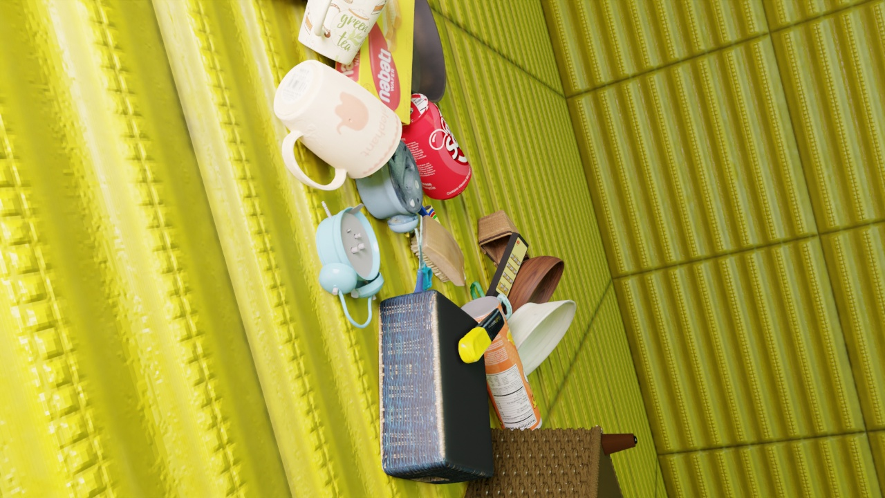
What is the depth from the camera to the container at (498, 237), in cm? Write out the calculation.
Edges: (478, 220), (503, 253)
Actual size parallel to the image plane: about 7.4 cm
Size in pixels = sqrt((503 - 478)^2 + (253 - 220)^2) = 41 px
Focal length: about 630 px
Distance from the camera = focal length * actual size / size in pixels = 630 * 7.4 / 41 = 113.7 cm
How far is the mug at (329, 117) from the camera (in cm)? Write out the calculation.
Edges: (277, 86), (383, 166)
Actual size parallel to the image plane: about 12.8 cm
Size in pixels = sqrt((383 - 277)^2 + (166 - 86)^2) = 133 px
Distance from the camera = focal length * actual size / size in pixels = 630 * 12.8 / 133 = 60.6 cm
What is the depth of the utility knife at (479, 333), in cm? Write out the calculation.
Edges: (501, 312), (461, 359)
Actual size parallel to the image plane: about 7.4 cm
Size in pixels = sqrt((501 - 461)^2 + (359 - 312)^2) = 62 px
Distance from the camera = focal length * actual size / size in pixels = 630 * 7.4 / 62 = 75.2 cm
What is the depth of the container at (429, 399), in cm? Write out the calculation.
Edges: (429, 290), (440, 483)
Actual size parallel to the image plane: about 21.5 cm
Size in pixels = sqrt((440 - 429)^2 + (483 - 290)^2) = 193 px
Distance from the camera = focal length * actual size / size in pixels = 630 * 21.5 / 193 = 70.2 cm
